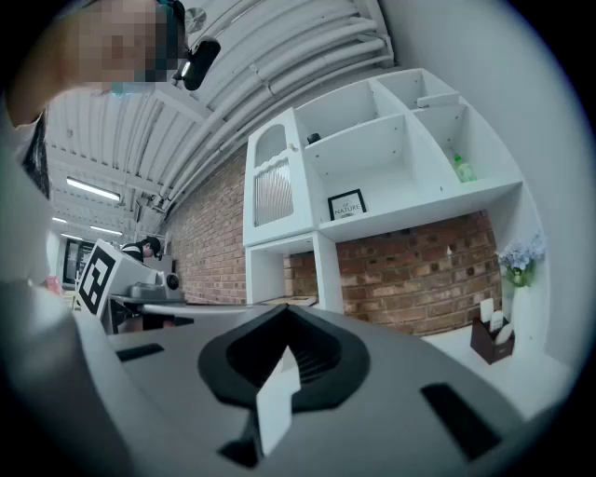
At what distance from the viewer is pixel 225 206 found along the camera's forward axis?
1.237 meters

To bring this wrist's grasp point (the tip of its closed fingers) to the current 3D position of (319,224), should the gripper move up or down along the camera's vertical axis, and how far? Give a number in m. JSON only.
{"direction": "up", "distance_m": 0.093}

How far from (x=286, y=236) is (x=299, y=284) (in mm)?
385

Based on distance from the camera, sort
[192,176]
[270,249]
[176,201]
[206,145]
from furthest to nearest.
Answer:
[176,201]
[192,176]
[206,145]
[270,249]

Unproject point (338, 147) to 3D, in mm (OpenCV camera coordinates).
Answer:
(176, -344, 464)

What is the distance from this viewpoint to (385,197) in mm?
509

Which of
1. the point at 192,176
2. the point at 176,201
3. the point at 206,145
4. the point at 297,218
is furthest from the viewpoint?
the point at 176,201

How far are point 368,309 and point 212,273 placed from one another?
124.8cm

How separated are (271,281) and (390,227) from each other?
50.8 centimetres

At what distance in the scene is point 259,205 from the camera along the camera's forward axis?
0.531 meters

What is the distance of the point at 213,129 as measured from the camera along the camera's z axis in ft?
3.850

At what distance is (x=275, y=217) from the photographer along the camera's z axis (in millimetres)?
473

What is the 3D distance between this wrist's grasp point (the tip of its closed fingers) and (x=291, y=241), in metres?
0.331

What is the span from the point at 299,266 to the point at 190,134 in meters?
2.077

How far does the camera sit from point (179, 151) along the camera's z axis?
151.6cm

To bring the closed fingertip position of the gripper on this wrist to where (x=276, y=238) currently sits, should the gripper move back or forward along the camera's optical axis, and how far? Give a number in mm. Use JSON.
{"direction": "forward", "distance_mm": 354}

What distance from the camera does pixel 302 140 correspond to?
1.616ft

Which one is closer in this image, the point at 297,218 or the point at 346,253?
the point at 297,218

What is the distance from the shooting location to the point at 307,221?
0.394 m

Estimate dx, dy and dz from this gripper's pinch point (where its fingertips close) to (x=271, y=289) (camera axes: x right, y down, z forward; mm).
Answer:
(-79, 160, 469)

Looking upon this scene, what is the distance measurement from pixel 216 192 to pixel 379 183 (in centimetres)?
151.3

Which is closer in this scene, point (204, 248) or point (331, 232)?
point (331, 232)

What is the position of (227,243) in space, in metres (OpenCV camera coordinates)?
(-0.533, 0.039, 1.119)

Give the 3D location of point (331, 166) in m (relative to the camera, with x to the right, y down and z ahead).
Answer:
(0.175, -0.316, 0.563)

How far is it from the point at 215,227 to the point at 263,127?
100.1 centimetres

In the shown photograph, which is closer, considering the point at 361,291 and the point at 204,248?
the point at 361,291

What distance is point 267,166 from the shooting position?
535mm
